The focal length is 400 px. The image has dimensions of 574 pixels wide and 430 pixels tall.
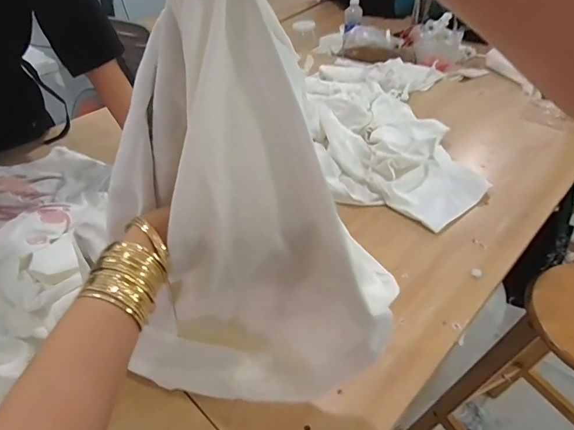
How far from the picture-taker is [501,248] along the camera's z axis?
29.83 inches

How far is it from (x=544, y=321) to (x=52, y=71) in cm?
123.0

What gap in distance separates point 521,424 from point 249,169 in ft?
4.38

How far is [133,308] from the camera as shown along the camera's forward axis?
0.26 m

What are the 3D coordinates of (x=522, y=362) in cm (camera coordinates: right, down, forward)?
(61.4, 39.1, 116.2)

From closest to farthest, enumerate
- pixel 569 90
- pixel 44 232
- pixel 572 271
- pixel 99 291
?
1. pixel 569 90
2. pixel 99 291
3. pixel 44 232
4. pixel 572 271

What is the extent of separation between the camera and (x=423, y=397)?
124.3 centimetres

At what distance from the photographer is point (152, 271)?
0.923 feet

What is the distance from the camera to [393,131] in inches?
34.94

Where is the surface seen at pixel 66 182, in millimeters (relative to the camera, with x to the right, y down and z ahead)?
(-534, -79, 888)

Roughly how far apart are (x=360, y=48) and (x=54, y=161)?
108.8 centimetres

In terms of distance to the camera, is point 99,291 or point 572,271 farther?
point 572,271

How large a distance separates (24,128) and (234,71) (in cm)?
102.2

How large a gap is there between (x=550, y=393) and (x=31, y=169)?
1418 millimetres

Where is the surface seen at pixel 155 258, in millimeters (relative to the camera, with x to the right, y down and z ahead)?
(-99, 33, 285)

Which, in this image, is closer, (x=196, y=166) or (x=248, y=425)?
(x=196, y=166)

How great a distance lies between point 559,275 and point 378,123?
1.519 ft

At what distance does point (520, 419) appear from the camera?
4.109ft

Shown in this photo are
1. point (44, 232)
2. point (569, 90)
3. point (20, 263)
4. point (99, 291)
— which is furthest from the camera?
point (44, 232)

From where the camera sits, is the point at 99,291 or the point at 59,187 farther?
the point at 59,187

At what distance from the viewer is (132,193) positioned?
12.43 inches

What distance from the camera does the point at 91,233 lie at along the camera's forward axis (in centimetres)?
36.7

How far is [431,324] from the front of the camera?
0.63 metres
